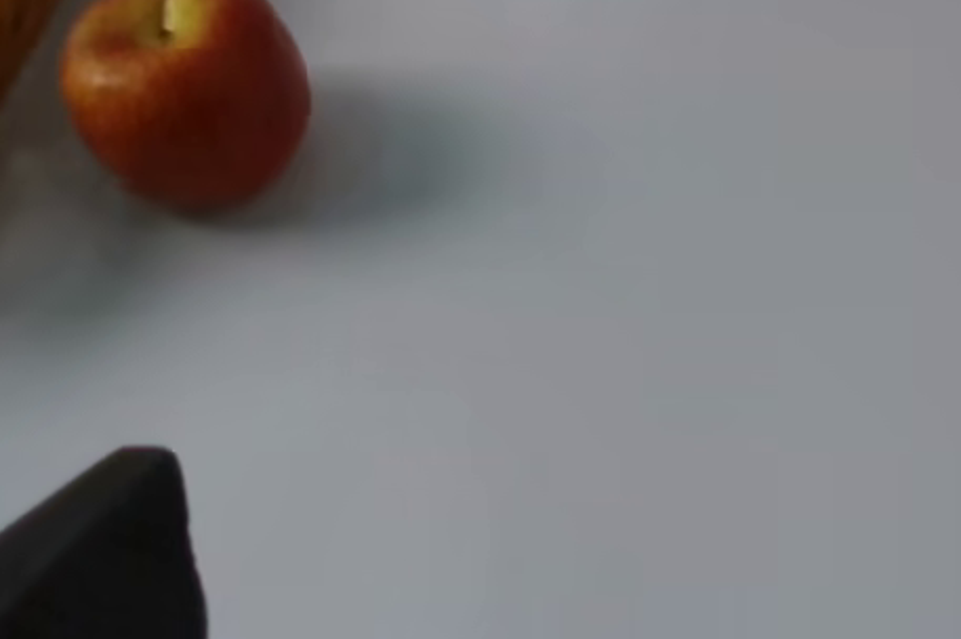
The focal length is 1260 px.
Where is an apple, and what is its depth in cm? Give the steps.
Pixel: (183, 74)
Edge pixels: (87, 142), (291, 40)
Span in pixels = √((291 − 87)² + (142 − 40)²) = 228 px
Physical span ≈ 7.4 cm
Depth = focal length × physical span / span in pixels = 1260 × 7.4 / 228 = 40.9 cm
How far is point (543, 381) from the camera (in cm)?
41.4
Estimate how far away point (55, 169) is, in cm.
48.4
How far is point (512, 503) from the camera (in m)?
0.388
